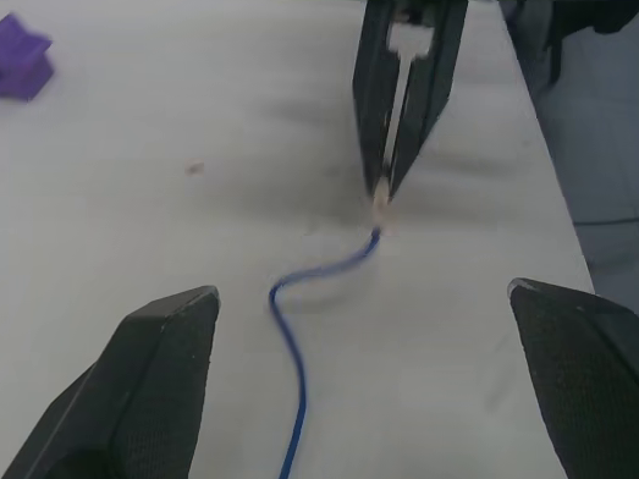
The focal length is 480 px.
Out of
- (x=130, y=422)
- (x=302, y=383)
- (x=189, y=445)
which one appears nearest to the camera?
(x=130, y=422)

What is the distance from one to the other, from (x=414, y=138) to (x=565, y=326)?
0.109 metres

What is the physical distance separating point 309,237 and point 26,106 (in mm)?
188

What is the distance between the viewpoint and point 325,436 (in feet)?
0.480

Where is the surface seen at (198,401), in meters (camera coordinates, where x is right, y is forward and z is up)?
(-0.022, 0.086, -0.029)

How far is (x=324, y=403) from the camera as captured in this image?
15.4 cm

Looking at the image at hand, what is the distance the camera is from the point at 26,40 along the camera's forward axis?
0.865 ft

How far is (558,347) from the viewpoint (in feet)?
0.266

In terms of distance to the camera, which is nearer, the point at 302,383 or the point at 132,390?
the point at 132,390

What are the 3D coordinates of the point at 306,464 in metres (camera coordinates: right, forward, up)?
(-0.004, 0.140, -0.067)

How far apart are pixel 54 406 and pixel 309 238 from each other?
0.144 meters

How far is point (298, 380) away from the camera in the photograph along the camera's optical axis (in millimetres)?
159

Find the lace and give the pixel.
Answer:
(299, 367)

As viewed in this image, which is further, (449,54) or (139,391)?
(449,54)

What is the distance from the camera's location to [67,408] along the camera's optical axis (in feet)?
0.200

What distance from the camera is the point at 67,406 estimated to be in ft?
0.201

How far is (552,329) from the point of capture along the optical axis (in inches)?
3.27

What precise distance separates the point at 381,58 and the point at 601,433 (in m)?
0.144
